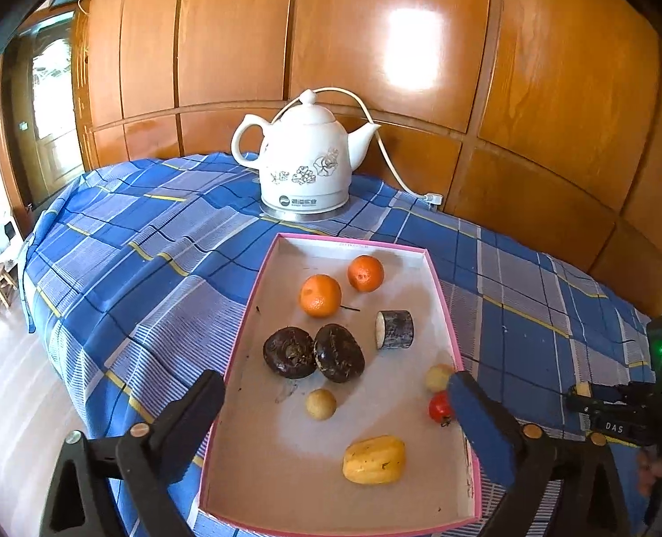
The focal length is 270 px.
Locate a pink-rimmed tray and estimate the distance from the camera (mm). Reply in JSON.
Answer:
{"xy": [244, 334], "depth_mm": 223}

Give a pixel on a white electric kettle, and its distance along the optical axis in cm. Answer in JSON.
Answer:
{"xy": [309, 161], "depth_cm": 36.0}

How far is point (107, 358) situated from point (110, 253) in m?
0.226

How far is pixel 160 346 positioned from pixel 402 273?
0.282 metres

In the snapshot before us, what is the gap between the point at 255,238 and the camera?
37.0 cm

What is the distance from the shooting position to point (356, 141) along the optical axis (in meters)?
0.383

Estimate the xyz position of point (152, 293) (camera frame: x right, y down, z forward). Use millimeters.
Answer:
(-208, 25, 269)

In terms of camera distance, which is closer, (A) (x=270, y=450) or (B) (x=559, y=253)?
(A) (x=270, y=450)

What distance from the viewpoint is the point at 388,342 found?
0.737 feet

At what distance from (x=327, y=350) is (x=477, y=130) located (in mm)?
469

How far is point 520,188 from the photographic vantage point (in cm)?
42.1

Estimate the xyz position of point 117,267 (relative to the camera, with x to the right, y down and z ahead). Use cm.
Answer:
(-29.6, -0.9, 29.4)

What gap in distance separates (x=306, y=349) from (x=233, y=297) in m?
0.118

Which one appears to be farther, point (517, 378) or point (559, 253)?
point (559, 253)

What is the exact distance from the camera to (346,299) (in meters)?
0.289

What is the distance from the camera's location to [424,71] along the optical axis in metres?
0.377

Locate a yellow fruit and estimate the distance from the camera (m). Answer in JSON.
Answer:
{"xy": [374, 460], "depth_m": 0.141}

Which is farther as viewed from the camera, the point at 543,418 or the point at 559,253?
the point at 559,253

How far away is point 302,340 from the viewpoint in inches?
8.54

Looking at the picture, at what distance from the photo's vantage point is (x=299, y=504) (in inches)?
5.24
